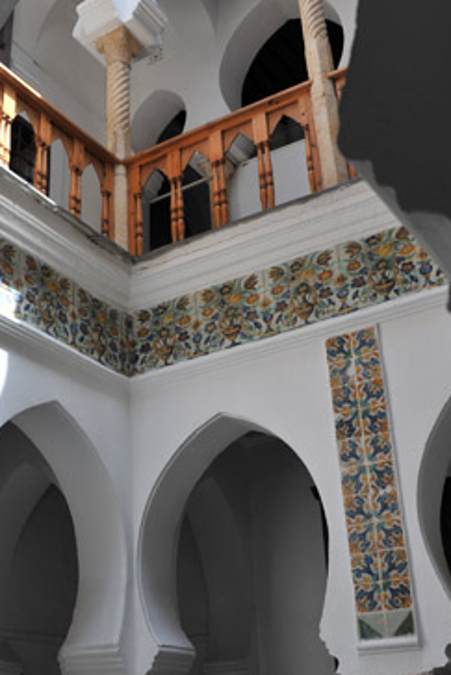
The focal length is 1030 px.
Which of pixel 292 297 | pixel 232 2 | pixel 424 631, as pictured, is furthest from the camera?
pixel 232 2

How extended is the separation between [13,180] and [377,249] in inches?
78.6

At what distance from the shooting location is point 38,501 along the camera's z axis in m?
7.85

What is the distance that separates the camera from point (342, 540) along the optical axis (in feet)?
17.4

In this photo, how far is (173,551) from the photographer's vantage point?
609cm

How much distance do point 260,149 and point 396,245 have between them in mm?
1218

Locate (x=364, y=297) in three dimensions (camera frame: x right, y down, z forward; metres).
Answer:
(0.75, -0.21, 5.64)

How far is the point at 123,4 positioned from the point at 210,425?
127 inches

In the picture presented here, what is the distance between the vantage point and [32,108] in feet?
19.9

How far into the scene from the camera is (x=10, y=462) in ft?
23.7

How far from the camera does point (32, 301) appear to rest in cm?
556

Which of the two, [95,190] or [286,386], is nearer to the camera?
[286,386]

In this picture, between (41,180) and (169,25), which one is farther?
(169,25)

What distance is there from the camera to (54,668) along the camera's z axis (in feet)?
25.7

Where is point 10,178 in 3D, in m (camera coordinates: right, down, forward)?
(-1.13, -0.83, 5.40)

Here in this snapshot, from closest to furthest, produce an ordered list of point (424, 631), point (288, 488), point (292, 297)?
1. point (424, 631)
2. point (292, 297)
3. point (288, 488)

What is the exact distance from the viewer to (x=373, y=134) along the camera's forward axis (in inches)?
43.1

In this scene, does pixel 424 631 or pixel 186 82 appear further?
pixel 186 82

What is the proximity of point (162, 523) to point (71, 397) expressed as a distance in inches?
37.5

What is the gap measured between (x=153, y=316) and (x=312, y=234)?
114cm

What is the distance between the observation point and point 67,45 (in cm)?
990

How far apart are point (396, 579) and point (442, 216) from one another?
429cm

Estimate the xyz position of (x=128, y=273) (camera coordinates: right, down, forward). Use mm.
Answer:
(-598, -396, 6379)
